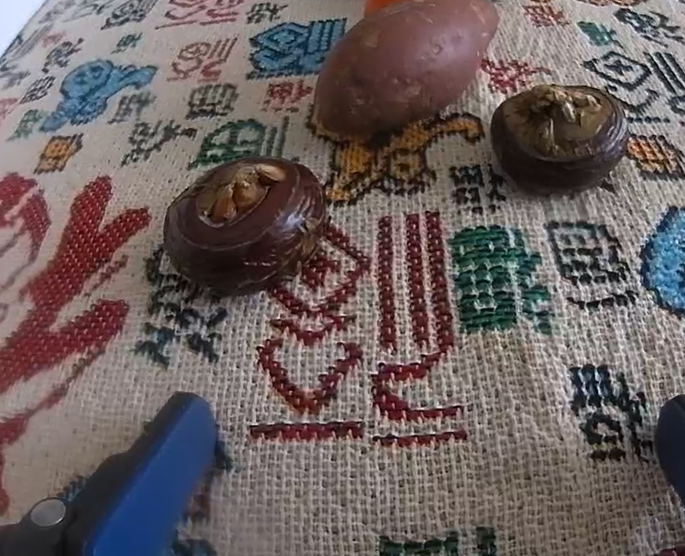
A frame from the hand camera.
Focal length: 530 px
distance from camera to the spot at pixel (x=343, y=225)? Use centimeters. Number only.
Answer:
15.0
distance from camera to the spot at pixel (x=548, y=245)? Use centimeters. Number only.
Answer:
13.6
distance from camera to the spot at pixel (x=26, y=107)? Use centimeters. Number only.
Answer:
22.6
